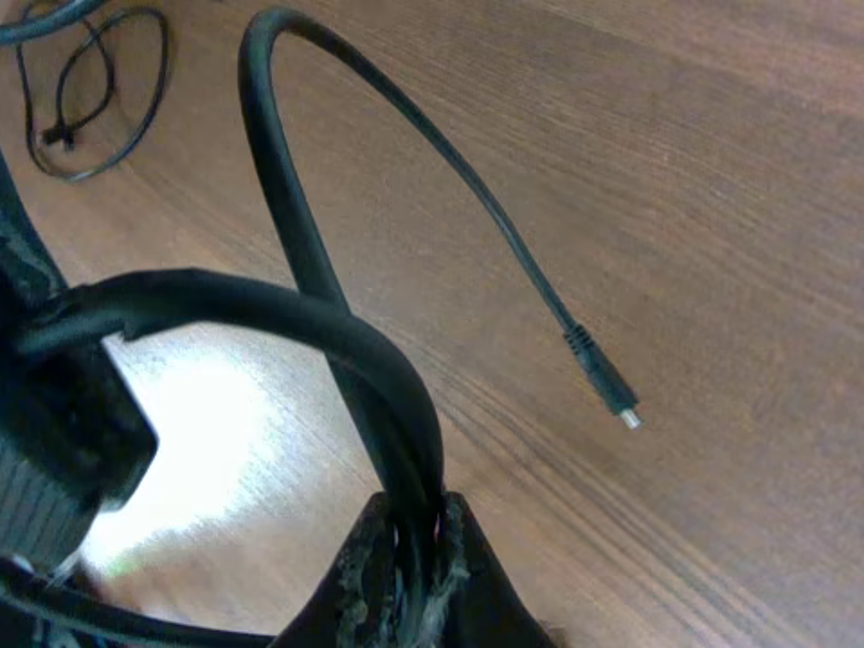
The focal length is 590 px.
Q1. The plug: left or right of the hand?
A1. right

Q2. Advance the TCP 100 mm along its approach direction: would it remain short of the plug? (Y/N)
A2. Y

